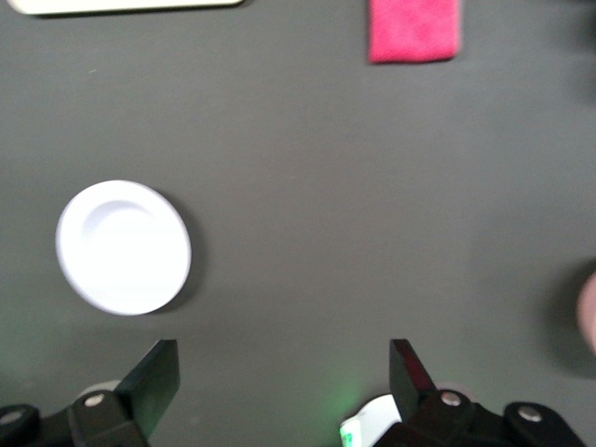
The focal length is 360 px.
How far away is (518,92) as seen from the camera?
502mm

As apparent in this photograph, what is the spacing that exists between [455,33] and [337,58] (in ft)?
0.530

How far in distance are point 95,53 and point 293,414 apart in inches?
26.85

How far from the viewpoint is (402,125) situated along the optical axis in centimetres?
52.6

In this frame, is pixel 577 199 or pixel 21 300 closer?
pixel 577 199

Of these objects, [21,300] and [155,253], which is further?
[21,300]

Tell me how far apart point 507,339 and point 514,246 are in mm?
153

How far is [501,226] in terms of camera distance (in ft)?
1.766

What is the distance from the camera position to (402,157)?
53.5 centimetres

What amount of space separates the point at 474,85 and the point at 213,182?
0.411 m

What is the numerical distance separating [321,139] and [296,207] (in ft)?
0.363

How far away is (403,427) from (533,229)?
553 millimetres

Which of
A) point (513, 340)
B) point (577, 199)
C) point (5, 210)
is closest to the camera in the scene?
point (577, 199)

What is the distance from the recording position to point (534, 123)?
1.666 ft

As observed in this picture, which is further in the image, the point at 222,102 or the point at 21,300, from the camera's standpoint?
the point at 21,300

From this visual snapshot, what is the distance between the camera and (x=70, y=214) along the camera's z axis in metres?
0.576

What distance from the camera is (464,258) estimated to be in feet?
1.814

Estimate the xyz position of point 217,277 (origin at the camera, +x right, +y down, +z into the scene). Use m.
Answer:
(-0.139, 0.089, 0.601)

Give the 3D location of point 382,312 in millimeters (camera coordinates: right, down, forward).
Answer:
(132, 141, 581)

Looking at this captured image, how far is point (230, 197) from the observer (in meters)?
0.575

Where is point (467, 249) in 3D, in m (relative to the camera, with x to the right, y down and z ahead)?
(0.256, 0.037, 0.549)

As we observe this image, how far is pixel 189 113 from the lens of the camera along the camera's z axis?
55.6cm

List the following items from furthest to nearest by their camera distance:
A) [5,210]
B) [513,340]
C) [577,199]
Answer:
[5,210] → [513,340] → [577,199]
